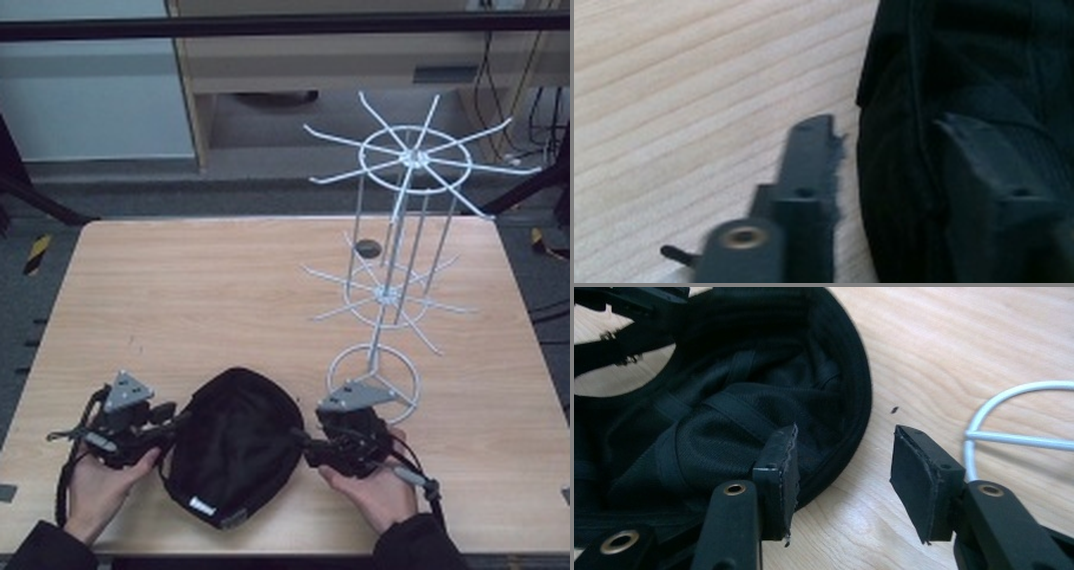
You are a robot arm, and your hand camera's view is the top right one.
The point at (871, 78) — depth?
0.140 meters
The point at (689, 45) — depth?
0.180 meters
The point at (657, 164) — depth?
0.158 meters
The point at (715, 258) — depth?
0.067 meters
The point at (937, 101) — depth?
0.165 meters
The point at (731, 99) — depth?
0.171 meters
